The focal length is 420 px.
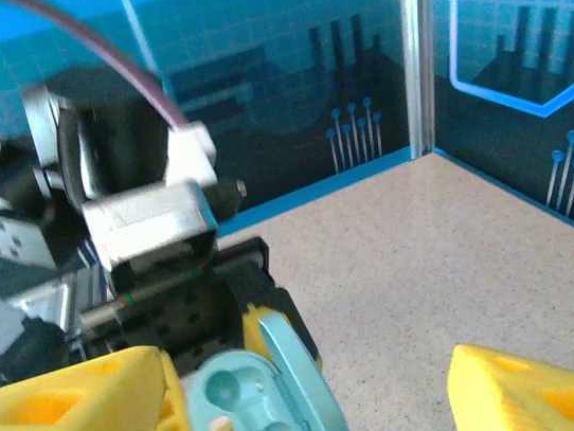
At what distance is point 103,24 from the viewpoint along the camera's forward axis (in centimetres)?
63.5

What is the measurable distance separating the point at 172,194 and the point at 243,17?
635 mm

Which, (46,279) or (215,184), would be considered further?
(46,279)

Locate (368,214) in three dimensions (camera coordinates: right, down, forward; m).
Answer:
(0.149, -0.002, 0.757)

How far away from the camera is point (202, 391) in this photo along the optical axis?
0.555 feet

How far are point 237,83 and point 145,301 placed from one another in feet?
2.044

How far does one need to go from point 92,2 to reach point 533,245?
0.750 metres

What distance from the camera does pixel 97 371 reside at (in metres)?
0.079

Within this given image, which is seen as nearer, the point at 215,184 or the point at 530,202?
the point at 215,184

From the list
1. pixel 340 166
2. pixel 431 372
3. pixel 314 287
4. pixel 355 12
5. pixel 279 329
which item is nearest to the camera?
pixel 279 329

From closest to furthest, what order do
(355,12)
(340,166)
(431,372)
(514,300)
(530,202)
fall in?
1. (431,372)
2. (514,300)
3. (530,202)
4. (355,12)
5. (340,166)

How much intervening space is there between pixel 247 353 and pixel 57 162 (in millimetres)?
151

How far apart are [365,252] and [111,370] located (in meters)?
0.616

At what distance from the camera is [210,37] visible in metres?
0.697

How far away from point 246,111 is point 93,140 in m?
0.588

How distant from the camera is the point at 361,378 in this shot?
19.37 inches

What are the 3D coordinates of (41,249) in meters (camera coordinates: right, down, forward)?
(-0.148, 0.020, 0.253)

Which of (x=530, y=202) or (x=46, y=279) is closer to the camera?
(x=530, y=202)

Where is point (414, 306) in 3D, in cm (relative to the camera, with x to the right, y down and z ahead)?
(17.5, 12.5, 56.2)

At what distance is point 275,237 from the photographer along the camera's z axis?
75.8cm

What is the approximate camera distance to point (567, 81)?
1.876 ft

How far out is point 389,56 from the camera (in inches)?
32.74

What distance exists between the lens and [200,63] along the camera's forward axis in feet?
2.333
